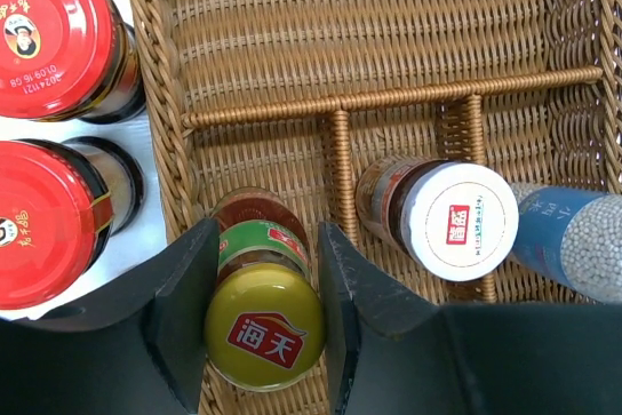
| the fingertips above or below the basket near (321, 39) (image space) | below |
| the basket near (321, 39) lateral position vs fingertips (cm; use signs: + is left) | -3 |
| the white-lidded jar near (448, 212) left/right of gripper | right |
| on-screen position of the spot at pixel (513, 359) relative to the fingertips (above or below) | below |
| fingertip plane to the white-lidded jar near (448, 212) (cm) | 5 |
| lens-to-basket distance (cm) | 30 |
